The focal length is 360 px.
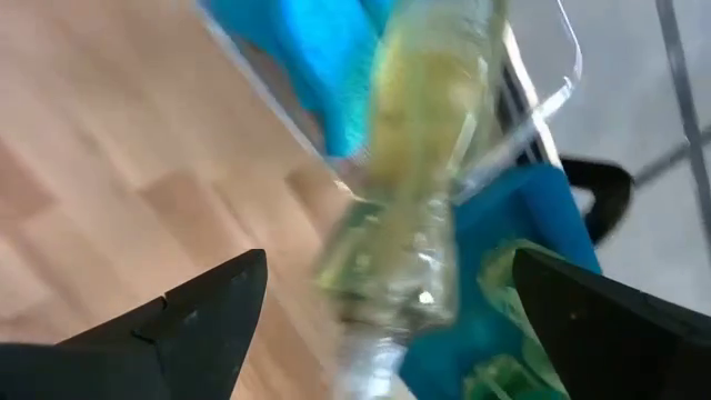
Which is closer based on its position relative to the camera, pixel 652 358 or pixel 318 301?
pixel 652 358

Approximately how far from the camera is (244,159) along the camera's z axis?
0.27 metres

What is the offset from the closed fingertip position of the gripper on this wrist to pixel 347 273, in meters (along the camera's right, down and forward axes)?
(-0.016, 0.010, 0.027)

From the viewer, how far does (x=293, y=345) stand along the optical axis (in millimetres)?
308

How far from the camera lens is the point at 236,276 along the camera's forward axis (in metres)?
0.09

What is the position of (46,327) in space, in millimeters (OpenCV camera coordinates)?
(-227, 92, 253)

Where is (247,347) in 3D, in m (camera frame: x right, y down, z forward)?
(-0.030, 0.038, 0.092)

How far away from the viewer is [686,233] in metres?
1.52

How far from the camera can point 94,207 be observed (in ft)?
0.81

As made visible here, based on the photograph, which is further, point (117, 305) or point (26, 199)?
point (117, 305)

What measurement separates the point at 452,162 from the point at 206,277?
0.11m

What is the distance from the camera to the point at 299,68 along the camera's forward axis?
7.18 inches

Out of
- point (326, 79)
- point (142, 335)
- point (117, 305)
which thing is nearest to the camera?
point (142, 335)

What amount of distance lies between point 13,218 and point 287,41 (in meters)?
0.22

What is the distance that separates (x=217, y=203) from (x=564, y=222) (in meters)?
0.27

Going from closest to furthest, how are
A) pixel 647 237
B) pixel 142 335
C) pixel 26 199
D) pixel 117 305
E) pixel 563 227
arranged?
pixel 142 335
pixel 26 199
pixel 117 305
pixel 563 227
pixel 647 237

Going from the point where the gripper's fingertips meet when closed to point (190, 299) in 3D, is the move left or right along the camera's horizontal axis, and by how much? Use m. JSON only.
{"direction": "left", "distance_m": 0.045}

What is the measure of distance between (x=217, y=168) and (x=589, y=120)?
4.549 feet

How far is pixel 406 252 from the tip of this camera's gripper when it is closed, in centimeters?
2.4

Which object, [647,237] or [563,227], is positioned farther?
[647,237]

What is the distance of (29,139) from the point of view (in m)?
0.23

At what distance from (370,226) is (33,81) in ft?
0.79

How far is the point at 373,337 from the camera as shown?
0.434 ft

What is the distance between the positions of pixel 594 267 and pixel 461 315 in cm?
12.4

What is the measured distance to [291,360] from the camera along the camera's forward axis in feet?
1.02

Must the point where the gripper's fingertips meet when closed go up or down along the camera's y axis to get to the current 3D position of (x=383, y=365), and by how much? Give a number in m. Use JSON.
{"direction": "down", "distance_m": 0.043}

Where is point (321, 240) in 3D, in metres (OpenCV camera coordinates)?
(-0.034, 0.034, 0.296)
